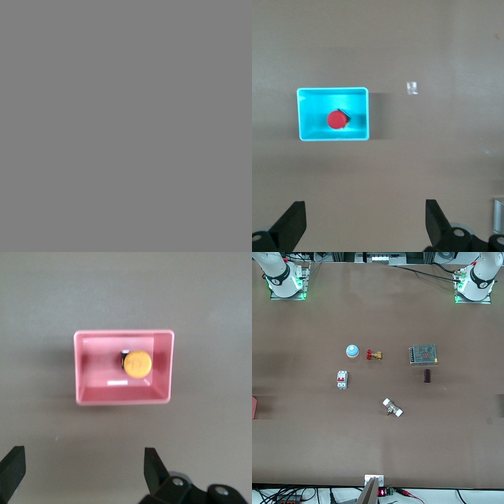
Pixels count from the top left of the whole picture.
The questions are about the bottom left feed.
Grasp planning: width of the yellow button seen at column 136, row 365 (inches)? Tell me briefly.
1.7 inches, roughly.
